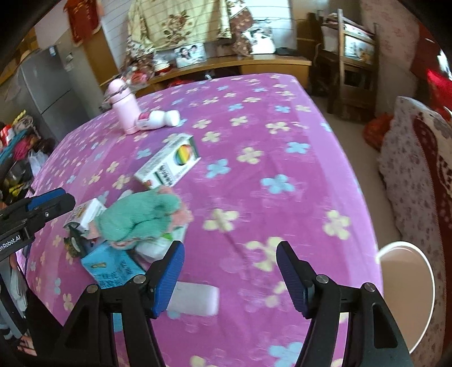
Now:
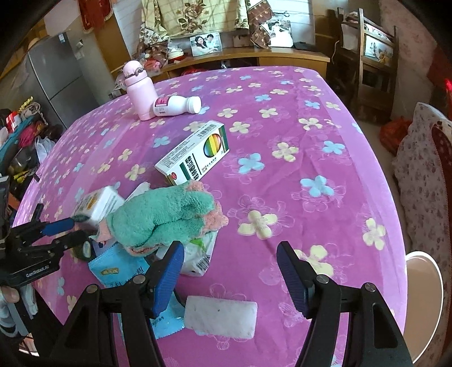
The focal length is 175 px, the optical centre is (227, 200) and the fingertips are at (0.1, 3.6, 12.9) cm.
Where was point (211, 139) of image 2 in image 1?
[181, 149]
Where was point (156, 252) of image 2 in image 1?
[136, 247]
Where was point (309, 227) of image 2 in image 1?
[267, 220]
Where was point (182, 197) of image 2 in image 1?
[154, 199]
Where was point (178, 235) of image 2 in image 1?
[151, 230]
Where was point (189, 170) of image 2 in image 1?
[163, 177]
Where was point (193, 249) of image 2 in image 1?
[164, 242]
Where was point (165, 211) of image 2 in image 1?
[141, 211]
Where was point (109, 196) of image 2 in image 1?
[96, 206]
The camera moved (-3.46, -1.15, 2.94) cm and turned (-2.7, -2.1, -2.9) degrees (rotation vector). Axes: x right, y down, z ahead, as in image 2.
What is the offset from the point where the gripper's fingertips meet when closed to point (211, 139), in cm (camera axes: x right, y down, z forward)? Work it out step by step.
Match in image 1: (181, 149)
Lens distortion: too large to triangulate
Estimated depth: about 21.4 cm
Right of the camera: about -2.1 cm
Down from the camera: about -7.8 cm
Offset = (right, down, depth) - fingertips = (-2.1, -7.8, 21.4) - (0.1, 3.6, 12.9) = (-2.2, -11.4, 8.5) cm
Between the fingers? no
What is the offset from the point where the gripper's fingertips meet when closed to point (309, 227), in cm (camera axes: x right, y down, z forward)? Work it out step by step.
Match in image 1: (267, 220)
Lens distortion: too large to triangulate
Estimated depth: about 17.4 cm
Right of the camera: about 8.9 cm
Down from the camera: about 2.9 cm
Offset = (right, down, depth) - fingertips = (8.9, 2.9, 17.4) - (0.1, 3.6, 12.9) = (8.8, -0.7, 4.5) cm
Between the fingers? no
